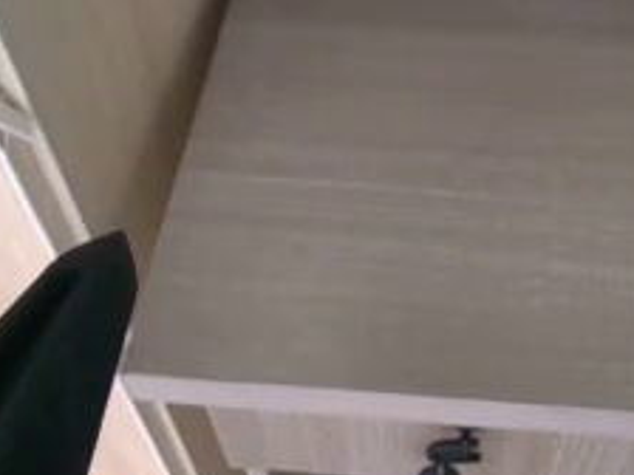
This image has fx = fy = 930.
<question>What's the distance from my viewpoint to the spot at (80, 60) in inches?</question>
<answer>19.3 inches</answer>
<question>Estimate how far from the lens the spot at (9, 86) is. Answer in inches.</question>
<answer>17.2 inches</answer>
<question>Could you tell me how far apart the spot at (425, 80) and the spot at (561, 162) really are in inches?</question>
<answer>4.0 inches</answer>
<question>How far is the spot at (80, 60) from the spot at (9, 86) in inches?</question>
<answer>2.3 inches</answer>
<question>the depth at the spot at (411, 134) in inches?</question>
<answer>21.8 inches</answer>
